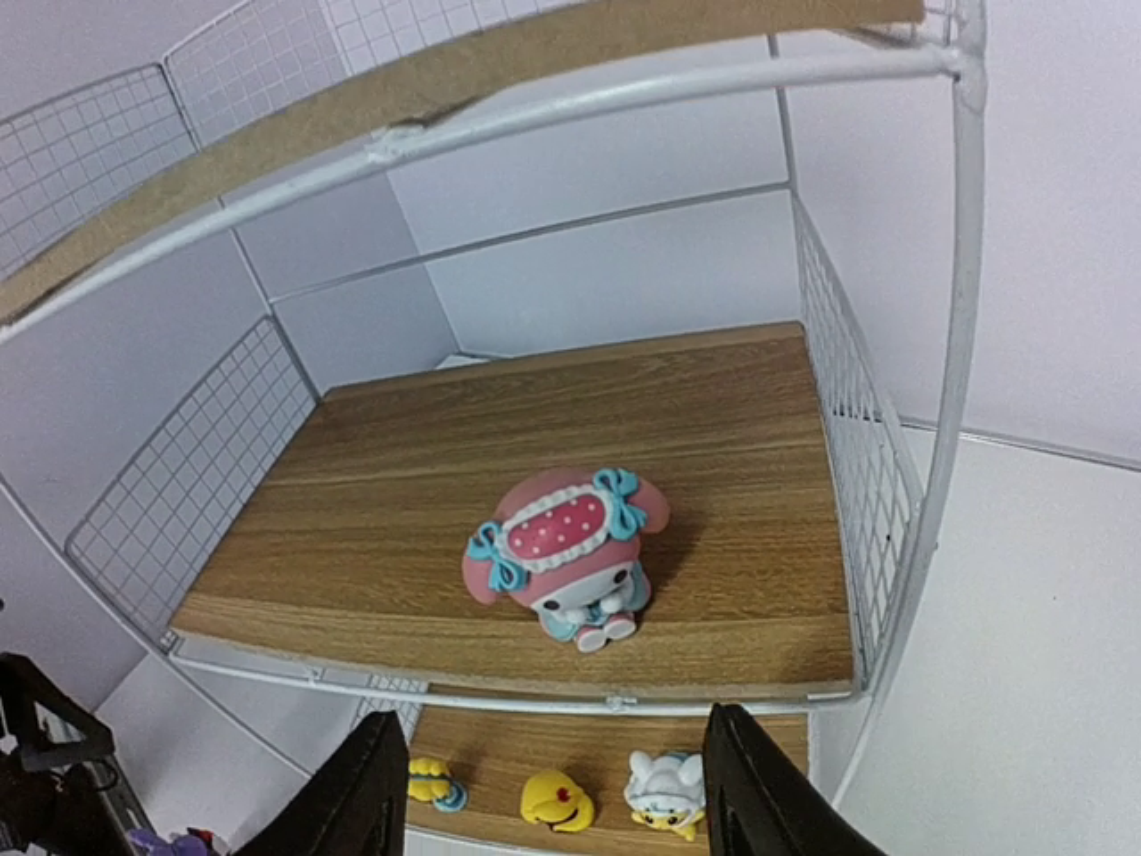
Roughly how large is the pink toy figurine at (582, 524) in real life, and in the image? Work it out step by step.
Real size ≈ 4.3 cm
Edge pixels: (538, 614), (609, 470)
Size in pixels = √((609 - 538)² + (614 - 470)²) = 161 px
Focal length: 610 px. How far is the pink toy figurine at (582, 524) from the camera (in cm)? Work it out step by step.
Distance = focal length × real size / size in pixels = 610 × 4.3 / 161 = 16.3 cm
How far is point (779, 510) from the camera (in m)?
0.200
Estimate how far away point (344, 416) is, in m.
0.345
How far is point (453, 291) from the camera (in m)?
0.893
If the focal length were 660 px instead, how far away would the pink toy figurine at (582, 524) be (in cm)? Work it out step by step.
Distance = focal length × real size / size in pixels = 660 × 4.3 / 161 = 17.6 cm
